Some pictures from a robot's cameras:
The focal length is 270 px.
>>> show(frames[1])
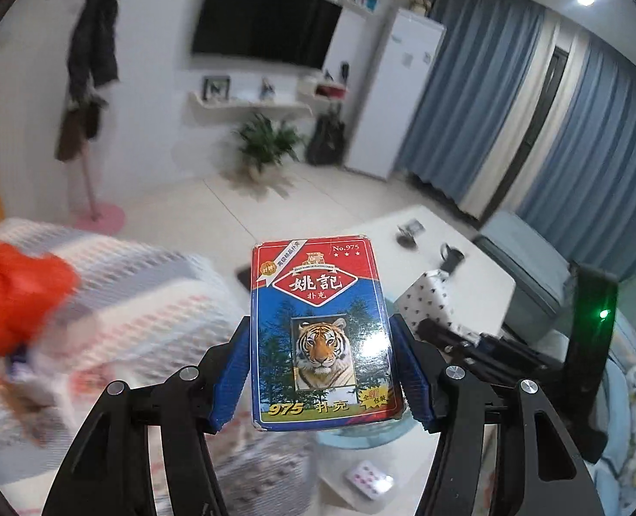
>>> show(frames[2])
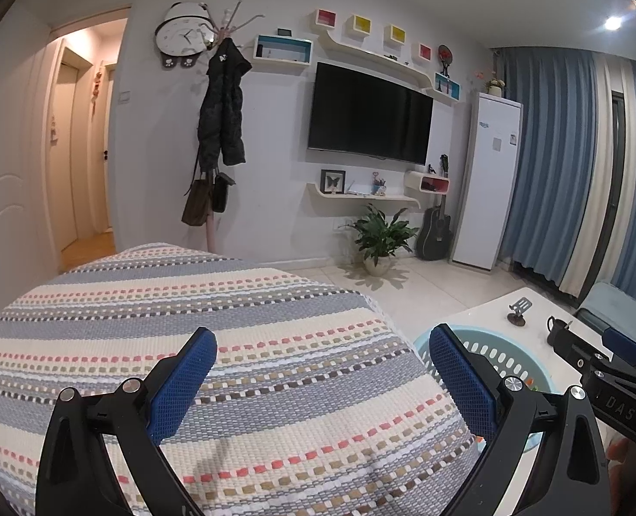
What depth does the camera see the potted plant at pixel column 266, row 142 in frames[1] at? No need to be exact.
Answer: 161 cm
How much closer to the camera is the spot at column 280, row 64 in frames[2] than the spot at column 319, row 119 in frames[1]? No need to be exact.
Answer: 78 cm
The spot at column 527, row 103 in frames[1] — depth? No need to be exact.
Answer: 145 cm
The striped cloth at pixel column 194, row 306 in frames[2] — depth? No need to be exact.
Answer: 29 cm
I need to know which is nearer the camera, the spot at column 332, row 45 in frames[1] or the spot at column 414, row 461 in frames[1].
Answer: the spot at column 414, row 461 in frames[1]
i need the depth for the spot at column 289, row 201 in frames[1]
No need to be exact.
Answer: 183 cm
